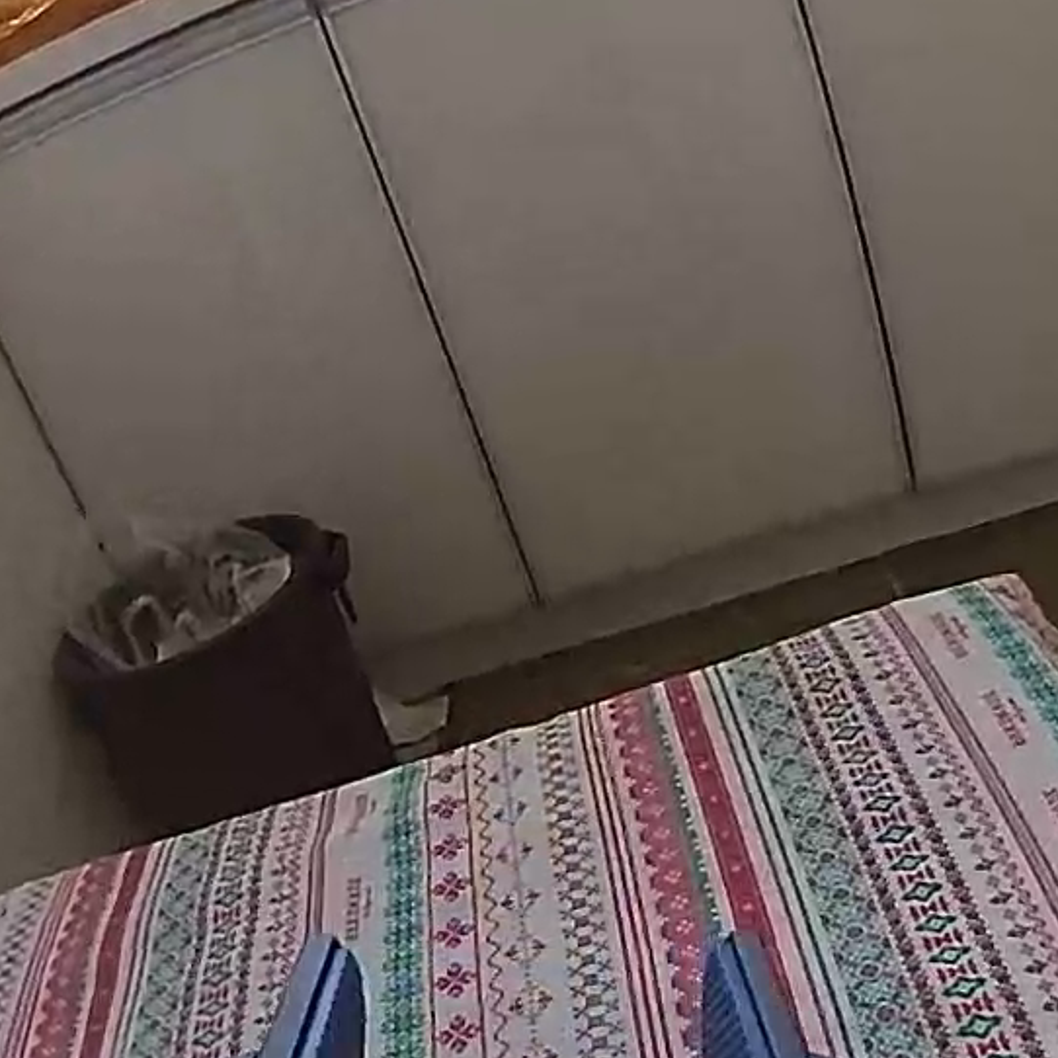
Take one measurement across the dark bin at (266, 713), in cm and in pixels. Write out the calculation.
True size ~ 25.0 cm
Opposite edges: (77, 714), (351, 634)
Size in pixels = sqrt((351 - 77)**2 + (714 - 634)**2) = 285 px
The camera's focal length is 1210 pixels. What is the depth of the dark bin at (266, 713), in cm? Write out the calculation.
Depth = focal length * true size / size in pixels = 1210 * 25.0 / 285 = 106.1 cm
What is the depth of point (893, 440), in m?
1.143
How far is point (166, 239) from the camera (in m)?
0.999
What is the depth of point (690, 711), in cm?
59.1
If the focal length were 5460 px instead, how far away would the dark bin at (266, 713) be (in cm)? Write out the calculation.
Depth = focal length * true size / size in pixels = 5460 * 25.0 / 285 = 478.9 cm
